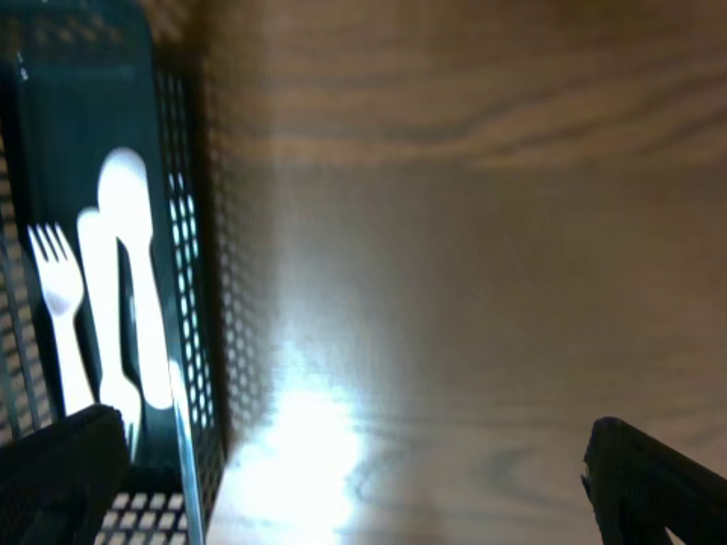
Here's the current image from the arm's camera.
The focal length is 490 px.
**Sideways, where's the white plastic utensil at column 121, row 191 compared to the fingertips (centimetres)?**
Close to 13 cm to the left.

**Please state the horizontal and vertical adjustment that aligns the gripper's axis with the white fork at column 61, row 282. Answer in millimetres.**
It's 176 mm to the left and 58 mm down in the gripper's frame.

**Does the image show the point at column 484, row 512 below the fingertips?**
Yes.

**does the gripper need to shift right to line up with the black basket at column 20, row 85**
no

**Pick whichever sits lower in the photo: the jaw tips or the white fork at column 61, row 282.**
The jaw tips are lower in the photo.

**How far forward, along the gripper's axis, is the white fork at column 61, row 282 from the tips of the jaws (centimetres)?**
Estimated 19 cm.

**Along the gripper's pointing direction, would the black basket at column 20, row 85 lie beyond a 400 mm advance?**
no

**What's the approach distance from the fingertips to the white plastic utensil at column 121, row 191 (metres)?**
About 0.20 m.

